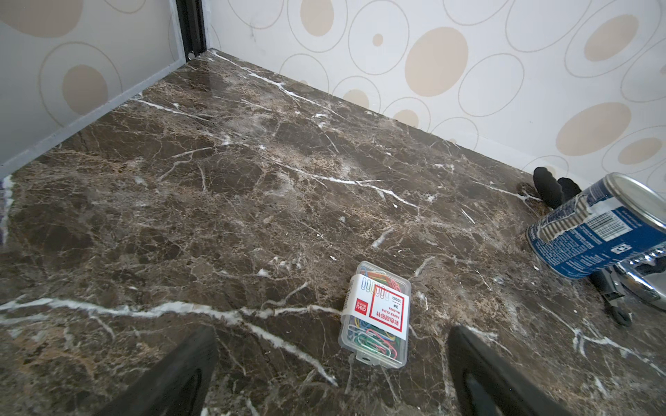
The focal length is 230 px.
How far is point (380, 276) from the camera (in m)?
0.212
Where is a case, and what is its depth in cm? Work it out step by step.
Position in the image: (377, 313)
Opposite edges: (342, 311), (409, 318)
Size in the image = sqrt((409 - 342)^2 + (318 - 311)^2) = 67 px
True size: about 5.7 cm
Depth = focal length * true size / size in the image = 230 * 5.7 / 67 = 19.6 cm
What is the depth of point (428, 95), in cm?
45.8
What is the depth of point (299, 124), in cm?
35.8
